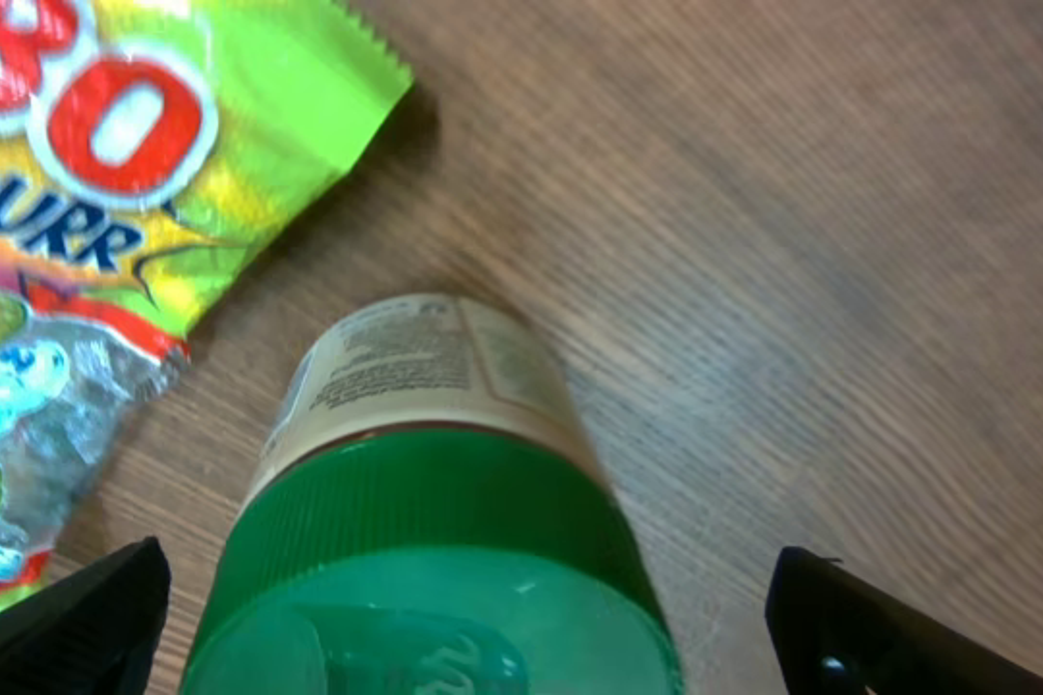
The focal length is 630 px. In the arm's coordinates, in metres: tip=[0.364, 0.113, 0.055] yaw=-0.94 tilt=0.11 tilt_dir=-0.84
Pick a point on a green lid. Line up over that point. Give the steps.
Green lid: pixel (427, 489)
Going straight down, the gripper lands at: (466, 575)
Gap right in the image ≈ -0.006 m
Gap up in the image ≈ 0.023 m
Image right, in the arm's axes = (cos(yaw), sin(yaw)) = (cos(-0.94), sin(-0.94)) = (0.590, -0.808)
Image up, in the arm's axes = (-sin(yaw), cos(yaw)) = (0.808, 0.590)
Move = gap right × image right + gap up × image up = -0.006 × (0.590, -0.808) + 0.023 × (0.808, 0.590) = (0.015, 0.018) m
New position = tip + move = (0.364, 0.113) + (0.015, 0.018) = (0.379, 0.131) m
Length of the move = √(0.015² + 0.018²) = 0.023 m
Lined up already (within 0.02 m)? 0.023 ≥ 0.02, so no
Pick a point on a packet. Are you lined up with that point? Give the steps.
Packet: pixel (101, 138)
Going straight down, the gripper lands at: (466, 575)
Gap right in the image ≈ -0.054 m
Gap up in the image ≈ 0.060 m
Image right, in the arm's axes = (cos(yaw), sin(yaw)) = (cos(-0.94), sin(-0.94)) = (0.590, -0.808)
Image up, in the arm's axes = (-sin(yaw), cos(yaw)) = (0.808, 0.590)
Move = gap right × image right + gap up × image up = -0.054 × (0.590, -0.808) + 0.060 × (0.808, 0.590) = (0.017, 0.079) m
New position = tip + move = (0.364, 0.113) + (0.017, 0.079) = (0.381, 0.192) m
Length of the move = √(0.017² + 0.079²) = 0.081 m
Lined up (within 0.02 m)? 0.081 ≥ 0.02, so no
